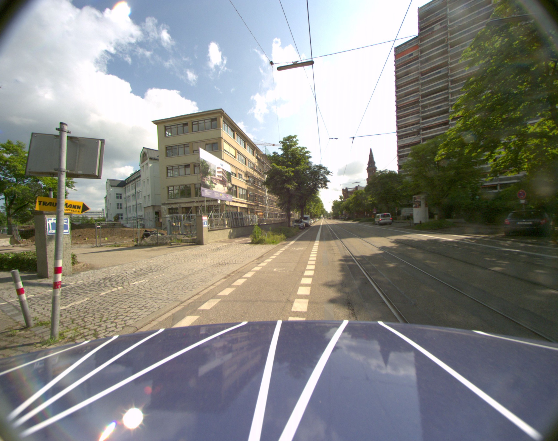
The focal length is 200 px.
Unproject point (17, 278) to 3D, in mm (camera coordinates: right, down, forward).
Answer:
(-8187, 1735, 6107)

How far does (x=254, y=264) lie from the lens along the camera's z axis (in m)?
8.14

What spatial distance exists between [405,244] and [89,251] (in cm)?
1981

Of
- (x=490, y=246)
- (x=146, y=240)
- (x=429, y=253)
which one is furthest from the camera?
(x=146, y=240)

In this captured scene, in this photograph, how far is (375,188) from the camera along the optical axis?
38520 millimetres

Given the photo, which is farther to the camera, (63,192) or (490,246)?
(63,192)

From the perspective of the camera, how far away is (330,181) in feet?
109

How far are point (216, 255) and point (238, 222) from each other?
9147 millimetres

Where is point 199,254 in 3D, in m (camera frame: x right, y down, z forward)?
(-4.23, 1.67, 10.33)

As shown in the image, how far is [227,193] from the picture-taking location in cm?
1795

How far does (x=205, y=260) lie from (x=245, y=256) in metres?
1.85

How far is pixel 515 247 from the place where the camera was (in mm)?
8742

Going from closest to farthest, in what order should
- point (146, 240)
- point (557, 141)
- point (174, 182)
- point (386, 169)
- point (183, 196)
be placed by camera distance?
point (557, 141), point (146, 240), point (174, 182), point (386, 169), point (183, 196)

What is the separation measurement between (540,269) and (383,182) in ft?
129

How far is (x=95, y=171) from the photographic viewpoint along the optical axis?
3223 mm

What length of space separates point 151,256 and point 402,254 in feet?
37.9

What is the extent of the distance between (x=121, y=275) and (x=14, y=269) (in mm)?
3904

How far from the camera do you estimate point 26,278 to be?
6116 mm

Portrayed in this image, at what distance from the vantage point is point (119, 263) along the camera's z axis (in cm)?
827

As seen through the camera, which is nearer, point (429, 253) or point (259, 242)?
point (429, 253)

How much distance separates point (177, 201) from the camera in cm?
3659

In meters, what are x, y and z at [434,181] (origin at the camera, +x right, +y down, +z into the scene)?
(18.62, -5.00, 23.62)

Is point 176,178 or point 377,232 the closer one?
point 377,232
